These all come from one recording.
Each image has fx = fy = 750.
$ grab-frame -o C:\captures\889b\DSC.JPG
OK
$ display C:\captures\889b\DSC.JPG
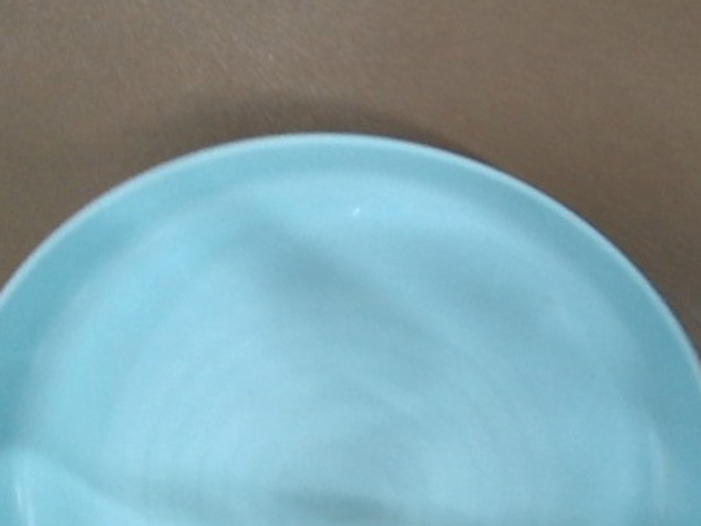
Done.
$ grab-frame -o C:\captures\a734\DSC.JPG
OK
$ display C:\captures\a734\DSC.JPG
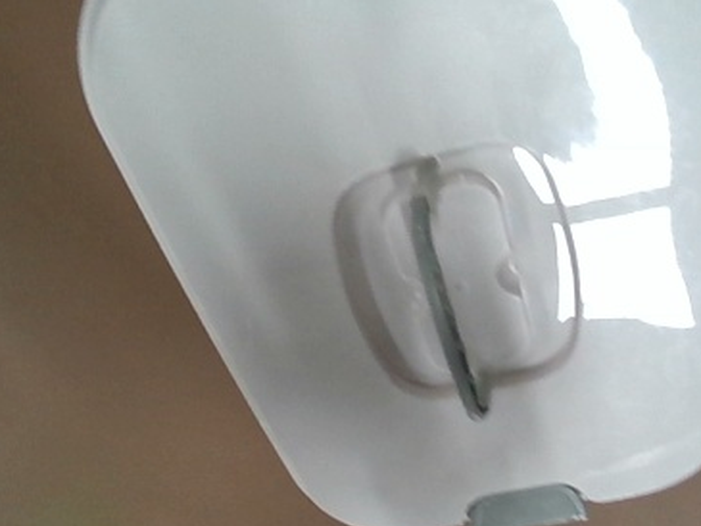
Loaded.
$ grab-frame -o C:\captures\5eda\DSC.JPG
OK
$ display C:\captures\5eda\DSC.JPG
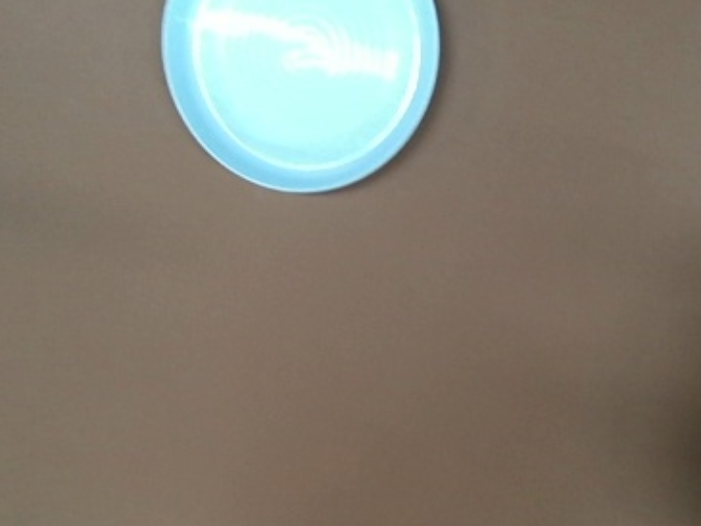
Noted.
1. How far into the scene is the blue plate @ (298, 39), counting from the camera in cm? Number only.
52.1
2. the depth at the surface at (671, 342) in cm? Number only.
51.0
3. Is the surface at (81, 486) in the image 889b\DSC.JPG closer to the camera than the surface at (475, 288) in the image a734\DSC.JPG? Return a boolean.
true
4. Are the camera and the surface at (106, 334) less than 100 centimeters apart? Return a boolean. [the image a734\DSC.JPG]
true
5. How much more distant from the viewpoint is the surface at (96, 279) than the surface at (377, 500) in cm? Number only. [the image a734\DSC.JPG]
11.7
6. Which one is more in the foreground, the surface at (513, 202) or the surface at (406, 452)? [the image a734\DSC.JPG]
surface at (513, 202)
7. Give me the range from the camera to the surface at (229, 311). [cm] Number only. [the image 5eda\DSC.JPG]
56.7
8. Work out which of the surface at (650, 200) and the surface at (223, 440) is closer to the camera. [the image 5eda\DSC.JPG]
surface at (650, 200)
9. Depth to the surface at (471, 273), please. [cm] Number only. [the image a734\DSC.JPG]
31.8
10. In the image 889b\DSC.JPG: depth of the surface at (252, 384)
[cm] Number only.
18.4
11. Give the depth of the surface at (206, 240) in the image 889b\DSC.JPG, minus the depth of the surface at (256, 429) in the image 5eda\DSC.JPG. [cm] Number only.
-40.3
